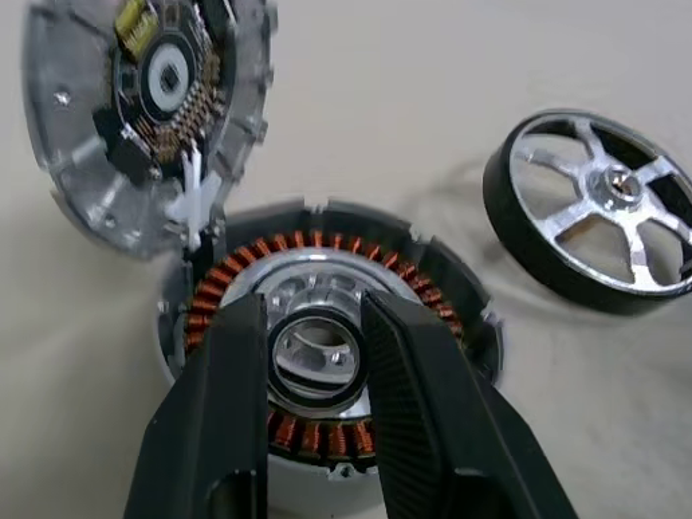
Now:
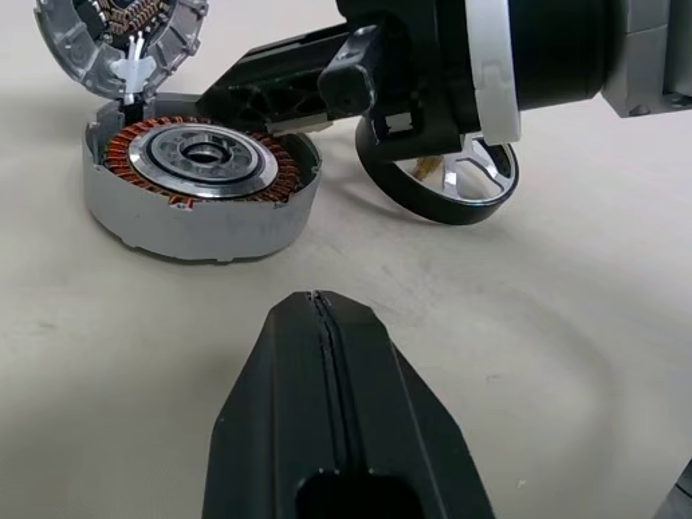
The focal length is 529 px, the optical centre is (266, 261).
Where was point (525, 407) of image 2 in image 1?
out of view
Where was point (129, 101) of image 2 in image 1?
[195, 245]
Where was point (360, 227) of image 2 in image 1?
[530, 354]
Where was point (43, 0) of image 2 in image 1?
[66, 181]
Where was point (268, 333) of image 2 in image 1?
on the gripper
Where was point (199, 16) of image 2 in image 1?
[262, 89]
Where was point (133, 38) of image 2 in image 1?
[186, 155]
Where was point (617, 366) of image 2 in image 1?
out of view
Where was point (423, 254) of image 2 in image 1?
[627, 385]
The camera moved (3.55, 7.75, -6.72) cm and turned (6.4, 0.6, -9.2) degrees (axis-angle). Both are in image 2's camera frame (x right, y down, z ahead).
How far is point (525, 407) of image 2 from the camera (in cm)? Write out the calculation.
Match in image 1: out of view, so can't triangulate
Estimated depth: about 16.7 cm
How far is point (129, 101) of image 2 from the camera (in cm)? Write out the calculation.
Match in image 1: (195, 245)
Lens distortion: small
Without the rotation = (195, 245) rotated by (-6.4, -0.6, 9.2) degrees = (188, 292)
Parallax in y = 292 - 101 = 191 px
Pixels from centre = 292 - 261 = 31 px
Depth = (focal length * move down - pixels from centre * move ahead) / parallax = (529 * 7.75 - 31 * (-6.72)) / 191 = (4099.75 - (-208.32)) / 191 = 4308.07 / 191 = 22.6 cm
